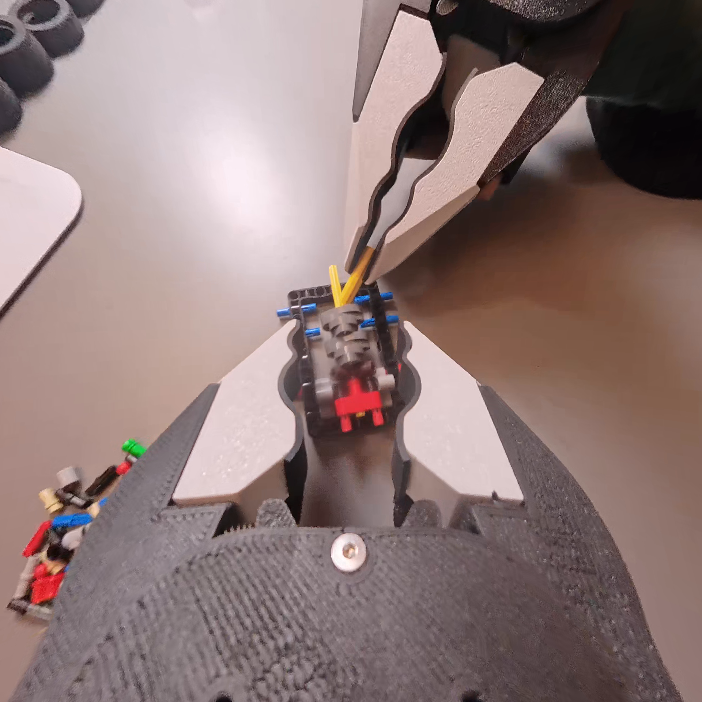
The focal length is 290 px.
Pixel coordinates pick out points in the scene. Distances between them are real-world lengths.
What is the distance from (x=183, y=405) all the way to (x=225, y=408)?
101mm

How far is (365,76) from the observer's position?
125 mm

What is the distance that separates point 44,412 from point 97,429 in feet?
0.100

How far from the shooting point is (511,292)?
19.8cm

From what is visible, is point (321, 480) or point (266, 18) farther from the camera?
point (266, 18)

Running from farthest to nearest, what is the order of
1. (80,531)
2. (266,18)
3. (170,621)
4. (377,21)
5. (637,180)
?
(266,18) → (637,180) → (80,531) → (377,21) → (170,621)

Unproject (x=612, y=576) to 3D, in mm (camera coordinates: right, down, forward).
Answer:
(45, 39, 51)

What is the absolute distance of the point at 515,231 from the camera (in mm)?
211

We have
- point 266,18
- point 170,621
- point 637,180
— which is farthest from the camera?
point 266,18

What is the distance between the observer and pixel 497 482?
65mm

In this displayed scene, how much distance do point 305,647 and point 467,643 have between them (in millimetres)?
22

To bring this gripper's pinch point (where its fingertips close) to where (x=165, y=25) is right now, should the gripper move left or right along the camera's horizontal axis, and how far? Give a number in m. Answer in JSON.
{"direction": "left", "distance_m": 0.154}

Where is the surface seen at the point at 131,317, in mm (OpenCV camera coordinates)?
(-132, -20, 177)

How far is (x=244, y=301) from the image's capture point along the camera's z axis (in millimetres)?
184

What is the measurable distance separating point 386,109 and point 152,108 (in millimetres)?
204

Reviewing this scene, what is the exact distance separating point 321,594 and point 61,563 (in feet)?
0.573

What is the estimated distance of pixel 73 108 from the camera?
0.215 meters

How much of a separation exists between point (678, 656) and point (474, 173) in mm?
255

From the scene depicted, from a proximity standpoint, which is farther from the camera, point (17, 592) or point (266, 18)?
point (266, 18)

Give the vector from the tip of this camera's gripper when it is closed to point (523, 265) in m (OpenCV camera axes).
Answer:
(0.119, -0.044, 0.051)

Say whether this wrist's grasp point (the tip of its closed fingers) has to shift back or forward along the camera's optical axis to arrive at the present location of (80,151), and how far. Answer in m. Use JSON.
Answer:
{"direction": "forward", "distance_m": 0.053}

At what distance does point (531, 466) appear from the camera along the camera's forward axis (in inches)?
2.71

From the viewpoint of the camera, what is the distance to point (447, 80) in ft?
0.454

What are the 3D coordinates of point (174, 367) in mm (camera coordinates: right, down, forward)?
(-102, 9, 171)

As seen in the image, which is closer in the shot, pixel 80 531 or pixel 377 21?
pixel 377 21

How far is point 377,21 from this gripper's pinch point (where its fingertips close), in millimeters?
124

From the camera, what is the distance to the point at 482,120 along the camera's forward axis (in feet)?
0.391
